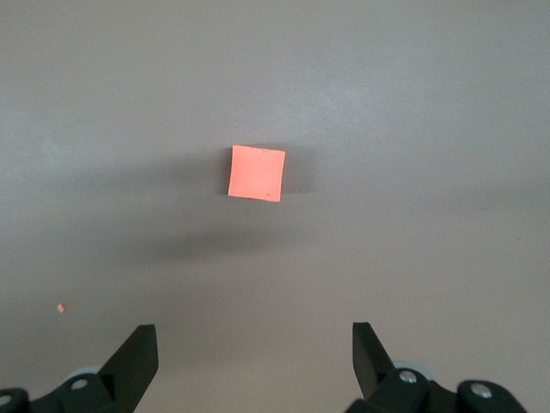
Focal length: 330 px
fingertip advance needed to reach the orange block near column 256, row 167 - 0.250 metres.
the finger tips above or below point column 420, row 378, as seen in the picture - Above.
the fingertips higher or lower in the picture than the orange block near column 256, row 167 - Lower.
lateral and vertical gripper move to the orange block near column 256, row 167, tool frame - 0.012 metres left, 0.080 metres up.
